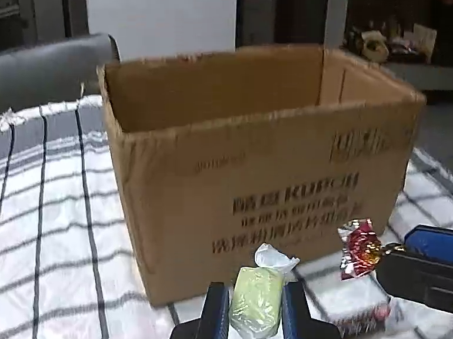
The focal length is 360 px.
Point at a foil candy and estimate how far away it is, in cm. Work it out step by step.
Pixel: (357, 247)
Edge pixels: (358, 220), (363, 276)
Size in the image = √((363 - 358)² + (276 - 220)²) = 56 px
Physical size ≈ 2.3 cm
Distance = focal length · physical size / size in the image = 360 · 2.3 / 56 = 14.8 cm
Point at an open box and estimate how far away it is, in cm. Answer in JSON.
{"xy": [259, 155], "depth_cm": 21.9}
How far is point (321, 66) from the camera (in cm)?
36.4
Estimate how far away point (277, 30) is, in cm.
331.4
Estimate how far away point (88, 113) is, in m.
0.560
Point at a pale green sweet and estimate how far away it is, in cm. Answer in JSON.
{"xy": [256, 312], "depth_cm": 12.7}
